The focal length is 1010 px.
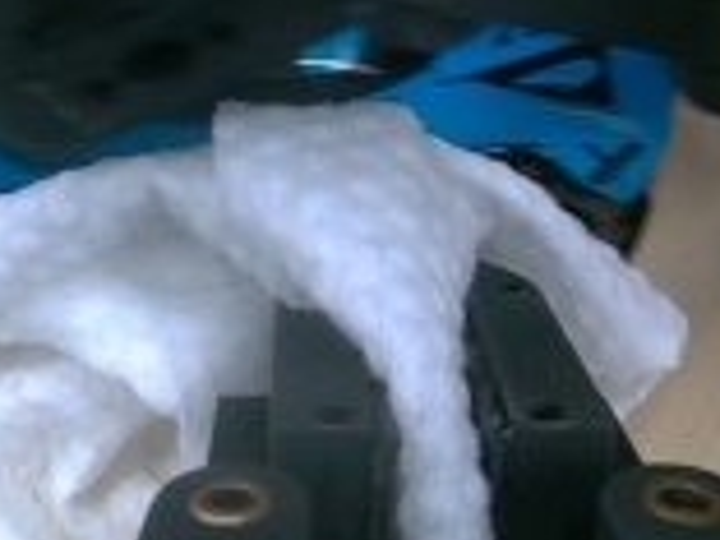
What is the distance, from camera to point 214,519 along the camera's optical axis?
0.209ft

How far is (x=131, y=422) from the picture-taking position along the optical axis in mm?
91

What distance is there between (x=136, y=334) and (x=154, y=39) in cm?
2.7

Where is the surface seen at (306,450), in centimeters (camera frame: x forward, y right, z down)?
(7.1, -0.4, 1.3)

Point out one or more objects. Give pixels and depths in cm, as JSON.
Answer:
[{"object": "white wet wipe", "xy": [20, 399], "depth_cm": 8.8}]

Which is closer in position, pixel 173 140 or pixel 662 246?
pixel 173 140

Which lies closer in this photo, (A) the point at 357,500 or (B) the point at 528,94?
(A) the point at 357,500

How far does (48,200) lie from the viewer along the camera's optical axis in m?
0.084

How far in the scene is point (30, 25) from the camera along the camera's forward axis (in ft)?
0.236

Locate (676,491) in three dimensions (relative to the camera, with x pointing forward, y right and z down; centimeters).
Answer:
(6.7, 2.1, 1.5)

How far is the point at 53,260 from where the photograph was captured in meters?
0.086

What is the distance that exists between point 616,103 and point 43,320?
0.071 m

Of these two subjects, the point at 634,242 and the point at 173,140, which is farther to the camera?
the point at 634,242

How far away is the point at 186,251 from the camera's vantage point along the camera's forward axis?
8.9 cm

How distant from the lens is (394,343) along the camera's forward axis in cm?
7.9

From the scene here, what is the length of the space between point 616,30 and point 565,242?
0.033m

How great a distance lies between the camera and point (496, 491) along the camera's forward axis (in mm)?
73
